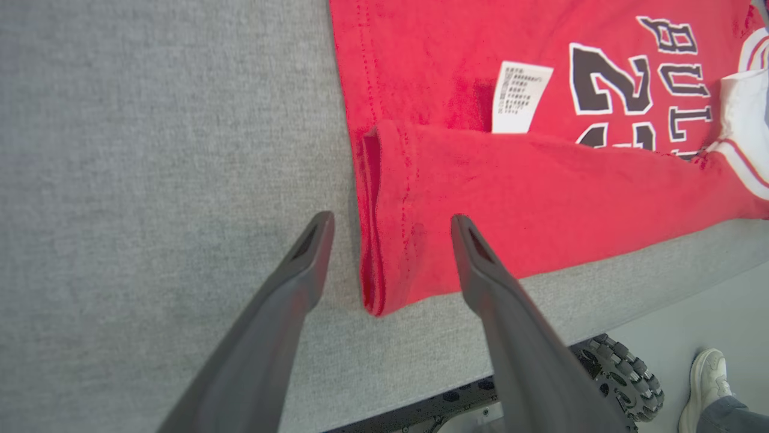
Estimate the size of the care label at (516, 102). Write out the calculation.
Actual size ≈ 3.2 cm
Edge pixels: (509, 133), (527, 64)
Apparent size = √((527 - 509)² + (133 - 64)²) = 71 px
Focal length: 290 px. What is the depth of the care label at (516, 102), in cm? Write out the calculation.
Depth = focal length · actual size / apparent size = 290 · 3.2 / 71 = 13.1 cm
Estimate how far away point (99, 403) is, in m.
0.107
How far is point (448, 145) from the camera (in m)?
0.135
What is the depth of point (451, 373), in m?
0.164
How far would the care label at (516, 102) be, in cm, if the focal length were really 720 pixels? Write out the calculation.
Depth = focal length · actual size / apparent size = 720 · 3.2 / 71 = 32.5 cm
